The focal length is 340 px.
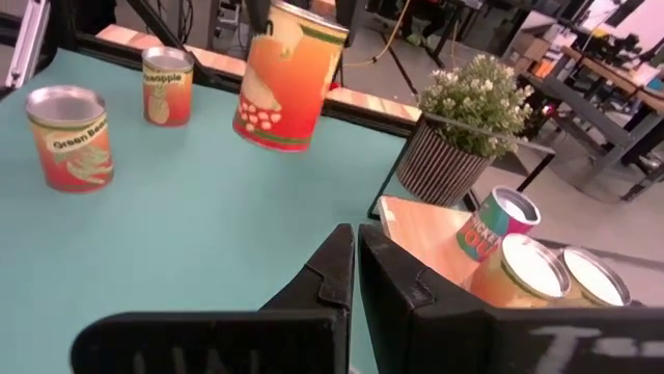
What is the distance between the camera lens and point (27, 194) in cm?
35.5

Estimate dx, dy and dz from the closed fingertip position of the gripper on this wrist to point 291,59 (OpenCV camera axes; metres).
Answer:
(-0.036, -0.102, 0.114)

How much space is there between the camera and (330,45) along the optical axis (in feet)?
0.749

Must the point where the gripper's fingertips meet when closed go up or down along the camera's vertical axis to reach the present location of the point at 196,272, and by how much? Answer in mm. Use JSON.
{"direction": "down", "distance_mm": 72}

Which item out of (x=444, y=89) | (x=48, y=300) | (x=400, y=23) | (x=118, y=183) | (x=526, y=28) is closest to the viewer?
(x=48, y=300)

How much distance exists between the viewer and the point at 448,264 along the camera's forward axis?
1.367ft

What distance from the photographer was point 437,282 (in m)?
0.069

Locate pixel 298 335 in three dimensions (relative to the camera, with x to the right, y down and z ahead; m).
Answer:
(-0.003, 0.015, 0.034)

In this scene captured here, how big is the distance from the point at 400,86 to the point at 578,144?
1.893 m

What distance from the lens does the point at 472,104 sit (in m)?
0.465

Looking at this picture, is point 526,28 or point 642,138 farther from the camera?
point 526,28

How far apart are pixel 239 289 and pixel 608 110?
13.141 ft

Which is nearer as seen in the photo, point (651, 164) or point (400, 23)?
point (651, 164)

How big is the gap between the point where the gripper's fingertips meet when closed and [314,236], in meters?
0.334

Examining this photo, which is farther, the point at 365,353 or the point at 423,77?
the point at 423,77

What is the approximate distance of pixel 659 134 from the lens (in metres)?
2.543

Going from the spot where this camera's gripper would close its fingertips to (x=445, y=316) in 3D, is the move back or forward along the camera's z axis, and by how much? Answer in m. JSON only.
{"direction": "back", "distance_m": 0.056}

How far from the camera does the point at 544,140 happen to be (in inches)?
126.89

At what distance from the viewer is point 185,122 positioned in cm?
52.1

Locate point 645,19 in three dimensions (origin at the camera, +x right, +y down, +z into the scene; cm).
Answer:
(285.8, -149.6, 302.8)

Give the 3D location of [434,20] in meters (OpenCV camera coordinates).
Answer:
(1.224, -1.919, 3.907)

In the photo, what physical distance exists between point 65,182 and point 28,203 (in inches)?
1.50

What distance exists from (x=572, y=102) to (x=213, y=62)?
3.431 metres

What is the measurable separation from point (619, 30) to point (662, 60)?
0.682 meters

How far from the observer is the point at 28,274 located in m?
0.298

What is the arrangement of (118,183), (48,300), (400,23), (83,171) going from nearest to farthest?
(48,300) < (83,171) < (118,183) < (400,23)

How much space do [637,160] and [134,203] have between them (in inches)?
146.21
